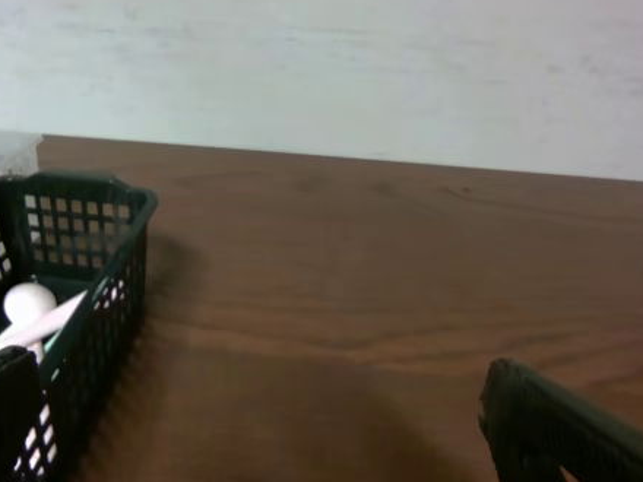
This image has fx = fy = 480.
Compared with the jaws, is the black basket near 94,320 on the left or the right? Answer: left
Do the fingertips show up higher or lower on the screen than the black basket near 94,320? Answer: lower
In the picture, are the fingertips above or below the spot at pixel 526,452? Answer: above
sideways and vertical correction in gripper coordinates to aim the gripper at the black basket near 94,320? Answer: 9.1 cm left; 9.0 cm down
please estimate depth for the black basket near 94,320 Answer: 26.2 cm
